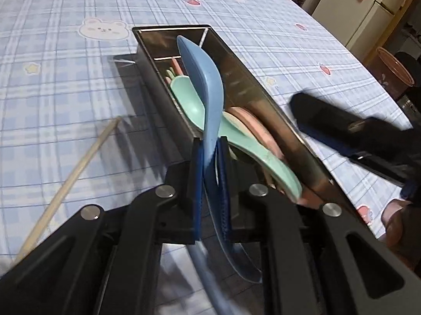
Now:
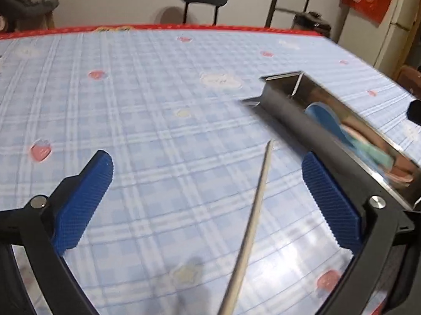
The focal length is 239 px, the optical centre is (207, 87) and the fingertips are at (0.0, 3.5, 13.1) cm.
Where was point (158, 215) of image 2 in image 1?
out of view
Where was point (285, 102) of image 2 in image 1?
[149, 65]
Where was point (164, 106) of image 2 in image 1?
[18, 59]
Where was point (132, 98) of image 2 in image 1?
out of view
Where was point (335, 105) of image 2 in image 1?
[238, 78]
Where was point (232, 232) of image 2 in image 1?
[16, 230]
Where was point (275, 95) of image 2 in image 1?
[143, 53]
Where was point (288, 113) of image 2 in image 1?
[153, 80]
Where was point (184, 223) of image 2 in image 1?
out of view
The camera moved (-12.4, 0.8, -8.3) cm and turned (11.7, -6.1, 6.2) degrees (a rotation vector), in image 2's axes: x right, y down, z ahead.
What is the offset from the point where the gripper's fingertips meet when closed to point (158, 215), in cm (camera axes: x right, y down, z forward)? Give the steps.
Match in image 1: out of view, so can't triangulate
Depth by eye: about 17.0 cm
Right of the camera: about -4.0 cm
Down from the camera: about 10.4 cm
Offset = (right, down, depth) - fingertips = (-4.0, 10.4, 17.0) - (0.0, 3.5, 13.1) = (-4.0, 6.9, 3.9) cm
Between the fingers? no
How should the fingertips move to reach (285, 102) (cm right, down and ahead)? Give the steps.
Match in image 1: (149, 65)
Lens distortion: small
Corrected for the turn = (149, 65) rotated by (-11.7, 6.1, -6.2) degrees = (176, 119)
Disparity in x = 176 - 285 = -109 px
Pixels from centre = 176 - 207 = -31 px
Depth = (focal length * move right - pixels from centre * move ahead) / disparity = (239 * (-12.4) - (-31) * (-8.3)) / (-109) = (-2963.6 - 257.3) / (-109) = -3220.9 / (-109) = 29.5 cm
Right of the camera: about 10.0 cm
Down from the camera: about 1.9 cm
Offset = (right, down, depth) - fingertips = (10.0, 1.9, 29.5) - (0.0, 3.5, 13.1) = (10.0, -1.6, 16.4) cm
Between the fingers? no
